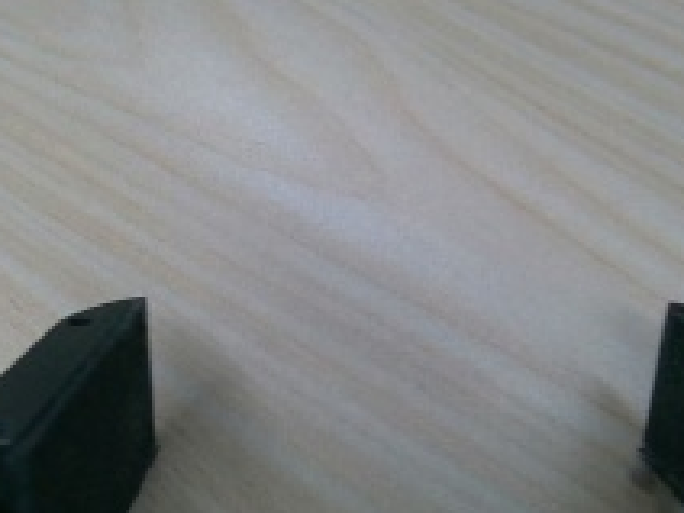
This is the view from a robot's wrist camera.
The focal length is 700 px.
- The point at <314, 111>: less than 30 cm from camera? Write 1 for yes and 0 for no.
- 1
- How far away from the viewer does the point at <656, 127> sit? Use centimetres.
- Roughly 13.3 cm.
- Range to the point at <8, 195>? Use centimetres.
- It's about 12.3 cm away.
